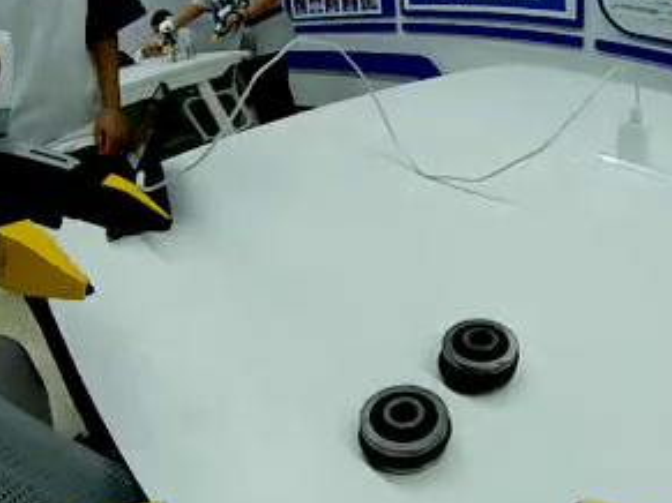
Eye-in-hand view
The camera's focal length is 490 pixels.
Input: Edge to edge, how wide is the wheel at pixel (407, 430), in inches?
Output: 1.6 in.
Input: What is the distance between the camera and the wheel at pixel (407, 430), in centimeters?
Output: 20.7 cm.
